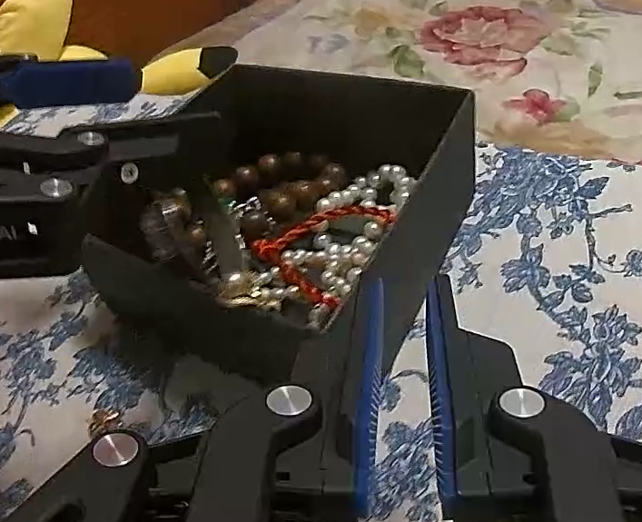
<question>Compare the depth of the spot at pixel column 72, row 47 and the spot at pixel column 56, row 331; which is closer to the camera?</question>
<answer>spot at pixel column 56, row 331</answer>
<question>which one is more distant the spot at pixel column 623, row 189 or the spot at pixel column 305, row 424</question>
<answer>spot at pixel column 623, row 189</answer>
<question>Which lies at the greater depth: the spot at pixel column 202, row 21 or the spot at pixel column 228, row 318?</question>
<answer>spot at pixel column 202, row 21</answer>
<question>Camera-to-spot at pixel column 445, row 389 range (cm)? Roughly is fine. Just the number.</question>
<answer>9</answer>
